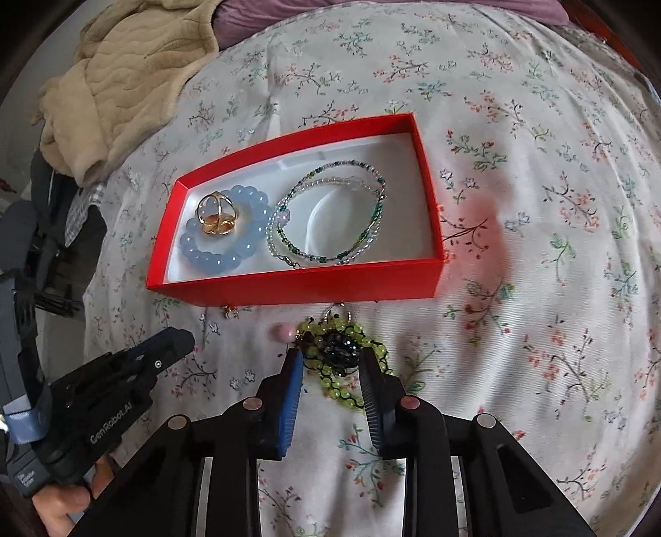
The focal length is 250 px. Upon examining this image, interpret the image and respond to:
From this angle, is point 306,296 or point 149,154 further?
point 149,154

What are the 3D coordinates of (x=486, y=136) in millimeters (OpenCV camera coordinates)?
(120, -119, 143)

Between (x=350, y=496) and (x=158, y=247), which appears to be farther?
(x=158, y=247)

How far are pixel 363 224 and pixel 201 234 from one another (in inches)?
4.34

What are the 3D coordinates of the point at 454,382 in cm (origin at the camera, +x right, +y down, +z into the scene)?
(6.7, 5.0, 12.1)

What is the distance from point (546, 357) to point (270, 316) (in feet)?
0.576

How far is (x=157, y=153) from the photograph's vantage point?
302mm

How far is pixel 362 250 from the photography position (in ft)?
0.372

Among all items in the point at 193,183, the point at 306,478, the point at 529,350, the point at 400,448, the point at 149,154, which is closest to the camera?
the point at 400,448

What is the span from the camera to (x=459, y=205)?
0.482 ft

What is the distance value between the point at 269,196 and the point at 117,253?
342 millimetres

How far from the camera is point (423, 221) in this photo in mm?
108

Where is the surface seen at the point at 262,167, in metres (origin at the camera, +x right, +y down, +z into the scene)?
(-0.046, -0.082, 0.152)

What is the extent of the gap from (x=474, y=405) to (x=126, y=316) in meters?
0.348

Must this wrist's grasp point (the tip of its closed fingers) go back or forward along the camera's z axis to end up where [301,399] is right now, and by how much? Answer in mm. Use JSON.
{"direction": "forward", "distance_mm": 19}

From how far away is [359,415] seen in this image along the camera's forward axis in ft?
0.444

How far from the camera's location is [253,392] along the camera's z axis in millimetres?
160

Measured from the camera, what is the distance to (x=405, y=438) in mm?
63

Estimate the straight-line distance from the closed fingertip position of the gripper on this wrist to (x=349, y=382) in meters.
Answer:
0.024

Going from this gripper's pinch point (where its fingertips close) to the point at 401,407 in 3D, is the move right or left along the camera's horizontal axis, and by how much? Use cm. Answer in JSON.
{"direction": "right", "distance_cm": 2.0}

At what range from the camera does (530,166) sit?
12.8 centimetres

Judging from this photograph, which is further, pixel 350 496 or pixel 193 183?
pixel 193 183

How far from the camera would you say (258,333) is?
0.548ft

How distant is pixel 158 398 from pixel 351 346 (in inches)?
7.37

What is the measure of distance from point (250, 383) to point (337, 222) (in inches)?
4.72

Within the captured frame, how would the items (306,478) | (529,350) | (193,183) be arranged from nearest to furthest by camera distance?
(529,350) → (306,478) → (193,183)

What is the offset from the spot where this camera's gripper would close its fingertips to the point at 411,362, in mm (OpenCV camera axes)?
(43, 3, 4)
